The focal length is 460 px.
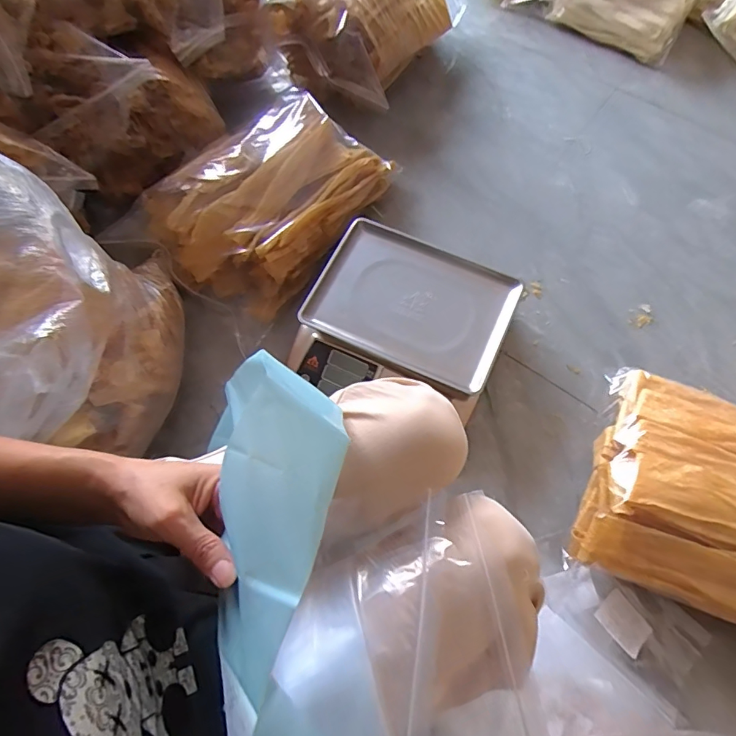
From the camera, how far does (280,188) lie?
0.834 meters

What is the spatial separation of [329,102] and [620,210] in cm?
67.2

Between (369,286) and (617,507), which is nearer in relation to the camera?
(617,507)

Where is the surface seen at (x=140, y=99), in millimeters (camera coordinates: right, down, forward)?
(-400, -473, 822)

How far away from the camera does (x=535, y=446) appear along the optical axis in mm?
809

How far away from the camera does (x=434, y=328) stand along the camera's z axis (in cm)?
77.9

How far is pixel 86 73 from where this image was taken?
782mm

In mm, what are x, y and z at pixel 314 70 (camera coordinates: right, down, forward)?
(-112, -632, 985)

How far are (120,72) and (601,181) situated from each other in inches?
36.90

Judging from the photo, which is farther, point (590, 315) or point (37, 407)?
point (590, 315)

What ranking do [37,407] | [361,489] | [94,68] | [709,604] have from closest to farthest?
1. [361,489]
2. [37,407]
3. [709,604]
4. [94,68]

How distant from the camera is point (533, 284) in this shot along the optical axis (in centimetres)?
90.8

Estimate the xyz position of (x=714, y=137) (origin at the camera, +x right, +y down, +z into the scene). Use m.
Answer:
(0.779, -0.516, 1.020)

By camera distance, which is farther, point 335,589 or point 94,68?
point 94,68

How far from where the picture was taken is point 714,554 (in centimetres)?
58.8

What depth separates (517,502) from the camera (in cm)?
77.4

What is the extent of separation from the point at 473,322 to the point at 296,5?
0.717m

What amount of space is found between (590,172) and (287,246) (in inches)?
26.80

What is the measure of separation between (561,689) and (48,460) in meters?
0.704

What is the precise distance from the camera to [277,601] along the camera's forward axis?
0.257m

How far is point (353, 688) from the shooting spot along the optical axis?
1.132 feet

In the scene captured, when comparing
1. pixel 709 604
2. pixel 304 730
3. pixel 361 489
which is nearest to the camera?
pixel 304 730

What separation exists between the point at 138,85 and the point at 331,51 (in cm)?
38.5
